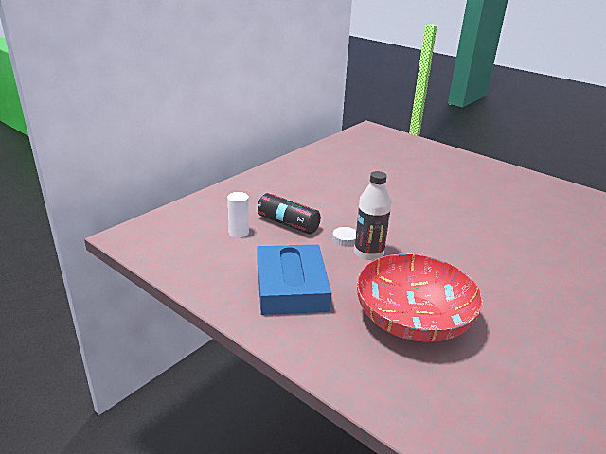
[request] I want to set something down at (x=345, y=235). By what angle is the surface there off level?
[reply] 1°
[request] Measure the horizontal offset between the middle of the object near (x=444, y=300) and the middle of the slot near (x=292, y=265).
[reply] 22.3 centimeters
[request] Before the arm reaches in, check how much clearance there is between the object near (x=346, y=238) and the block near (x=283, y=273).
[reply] 7.5 centimeters
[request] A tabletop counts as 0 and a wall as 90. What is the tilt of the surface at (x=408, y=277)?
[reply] 40°
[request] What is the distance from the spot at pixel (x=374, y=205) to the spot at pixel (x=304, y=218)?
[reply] 16.9 centimeters
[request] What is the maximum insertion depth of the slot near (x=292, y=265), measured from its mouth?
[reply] 1.0 centimeters
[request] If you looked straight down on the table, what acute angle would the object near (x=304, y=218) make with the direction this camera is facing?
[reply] 58°
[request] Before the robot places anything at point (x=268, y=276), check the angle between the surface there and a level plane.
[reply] 0°
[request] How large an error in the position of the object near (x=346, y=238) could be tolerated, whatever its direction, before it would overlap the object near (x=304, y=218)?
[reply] 3.7 centimeters
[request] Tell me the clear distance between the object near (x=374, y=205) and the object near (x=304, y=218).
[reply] 9.5 centimeters
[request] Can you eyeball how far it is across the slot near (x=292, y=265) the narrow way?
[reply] 3.7 centimeters
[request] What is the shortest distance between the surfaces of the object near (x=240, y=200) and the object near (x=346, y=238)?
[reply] 17.5 centimeters
